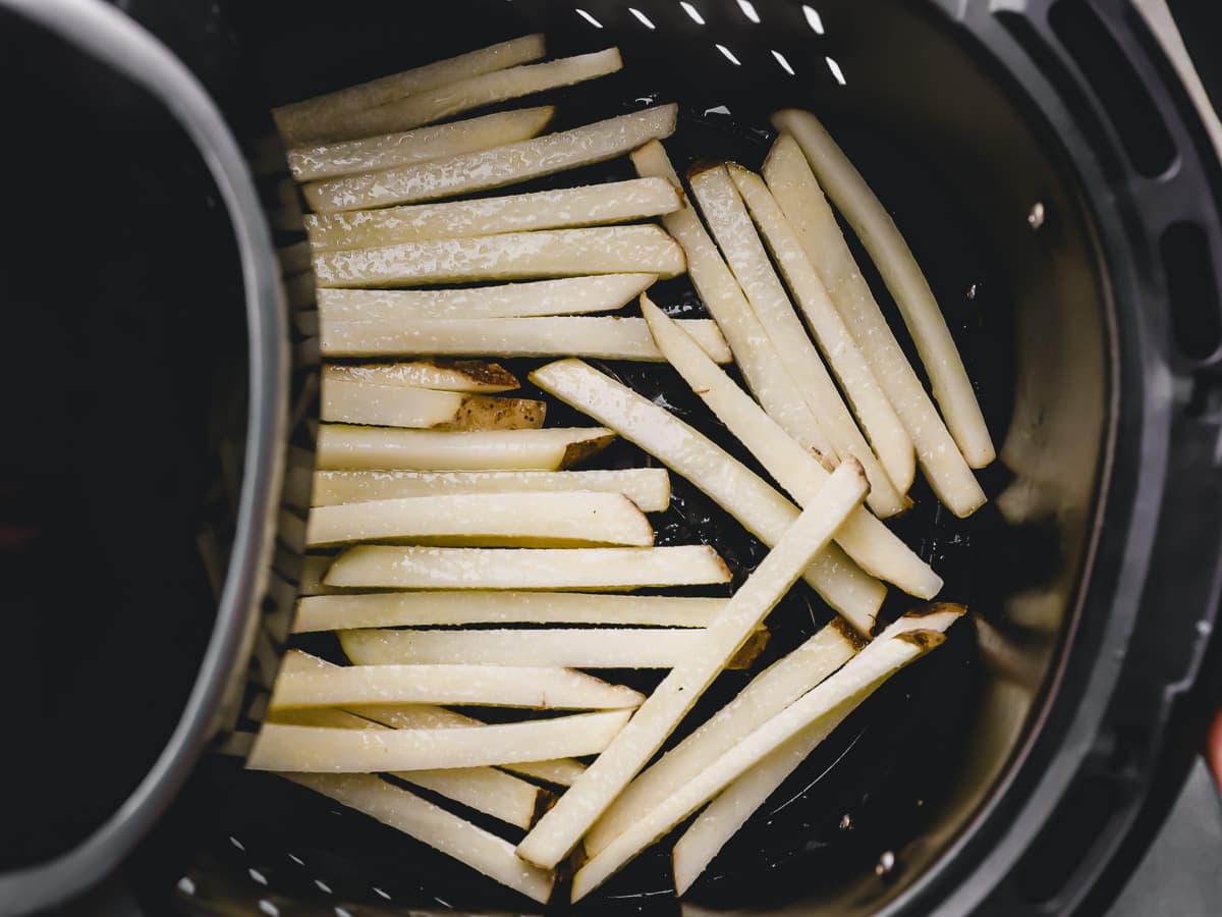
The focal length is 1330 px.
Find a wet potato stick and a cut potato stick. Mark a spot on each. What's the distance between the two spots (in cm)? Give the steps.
Wet potato stick: pixel (695, 672), depth ≈ 29.1 cm
Cut potato stick: pixel (502, 610), depth ≈ 30.3 cm
Offset across the image ≈ 4.5 cm
Depth offset = 30.3 − 29.1 = 1.2 cm
Straight-line distance = √(offset across the image² + depth offset²) = √(4.5² + 1.2²) = 4.7 cm
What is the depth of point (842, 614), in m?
0.312
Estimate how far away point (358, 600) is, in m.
0.304
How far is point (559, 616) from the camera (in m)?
0.302
